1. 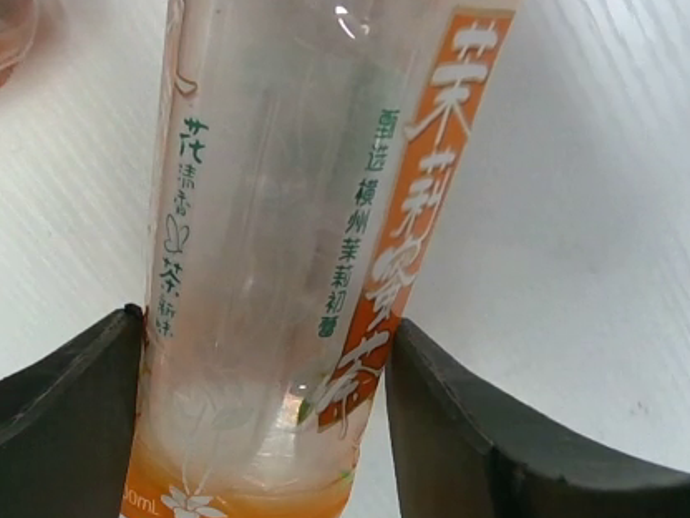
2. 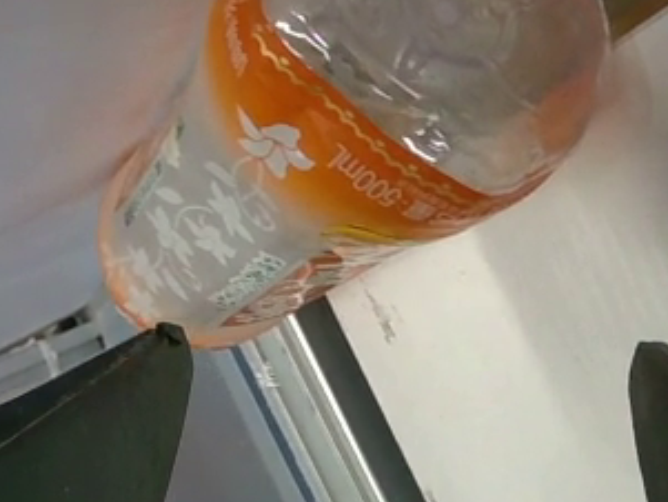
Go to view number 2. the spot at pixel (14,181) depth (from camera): 24.2 centimeters
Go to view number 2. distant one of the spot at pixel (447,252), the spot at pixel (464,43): the spot at pixel (447,252)
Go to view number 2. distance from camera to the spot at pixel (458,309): 22.5 centimeters
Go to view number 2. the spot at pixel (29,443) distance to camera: 10.1 centimeters
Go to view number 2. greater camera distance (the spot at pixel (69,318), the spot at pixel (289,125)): the spot at pixel (69,318)
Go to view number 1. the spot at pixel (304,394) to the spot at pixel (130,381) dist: 3.7 centimeters
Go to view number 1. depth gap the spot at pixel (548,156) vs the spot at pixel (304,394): 3.5 centimeters
